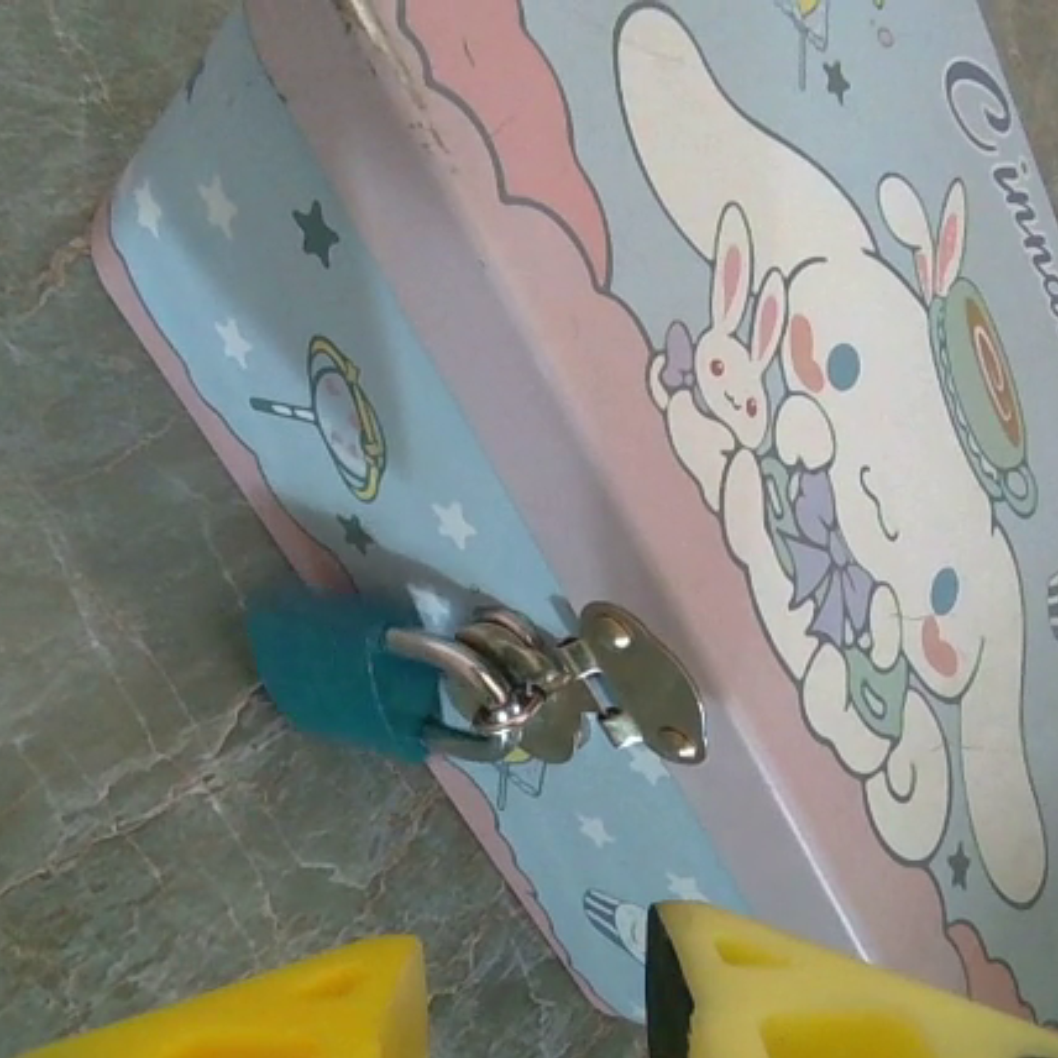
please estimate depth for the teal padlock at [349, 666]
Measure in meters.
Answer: 0.129 meters from the camera.
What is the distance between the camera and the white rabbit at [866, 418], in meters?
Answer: 0.125 meters, roughly.
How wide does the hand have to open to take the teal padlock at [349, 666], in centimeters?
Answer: Best guess: 2.0 centimeters.
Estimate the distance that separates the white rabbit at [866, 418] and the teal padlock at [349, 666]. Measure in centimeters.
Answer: My estimate is 7.5 centimeters.
